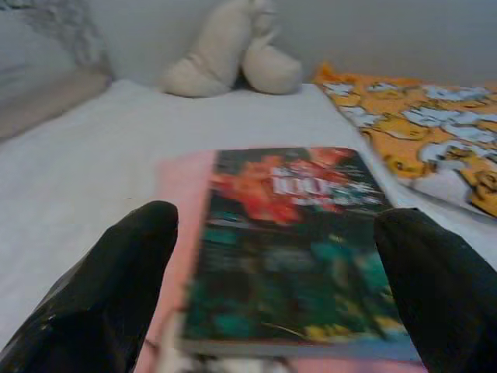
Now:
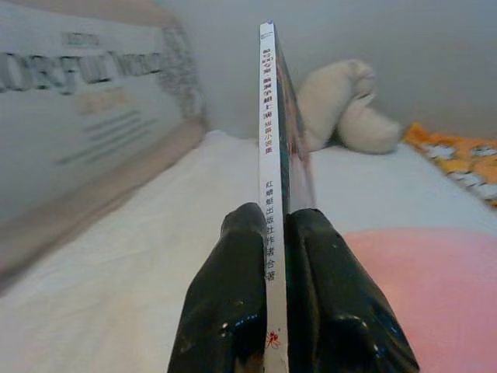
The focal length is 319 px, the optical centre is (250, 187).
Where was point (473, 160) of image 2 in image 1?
[366, 95]
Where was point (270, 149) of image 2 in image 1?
moved
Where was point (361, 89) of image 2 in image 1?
[261, 26]
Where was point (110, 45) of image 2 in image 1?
out of view
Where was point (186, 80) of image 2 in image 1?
[74, 21]
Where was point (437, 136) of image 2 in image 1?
[343, 75]
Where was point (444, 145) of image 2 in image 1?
[347, 83]
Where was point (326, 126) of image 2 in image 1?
[226, 67]
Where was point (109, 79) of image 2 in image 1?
out of view
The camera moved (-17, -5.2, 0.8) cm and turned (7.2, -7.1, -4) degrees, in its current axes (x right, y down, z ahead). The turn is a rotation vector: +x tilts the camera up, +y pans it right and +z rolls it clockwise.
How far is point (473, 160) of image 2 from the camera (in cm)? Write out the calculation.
In image 1: (366, 95)
Lens distortion: small
Corrected for the turn = (366, 95) rotated by (-7.2, 7.1, 4) degrees = (414, 143)
Shift in x = 414 - 473 = -59 px
Pixels from centre = 414 - 250 = 164 px
Depth = (focal length * move right - pixels from centre * move ahead) / shift = (319 * (-17) - 164 * 0.8) / (-59) = (-5423 - 131.2) / (-59) = -5554.2 / (-59) = 94.1 cm
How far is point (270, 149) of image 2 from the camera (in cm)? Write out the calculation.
In image 1: it moved, so can't triangulate
Estimated depth: about 10.6 cm
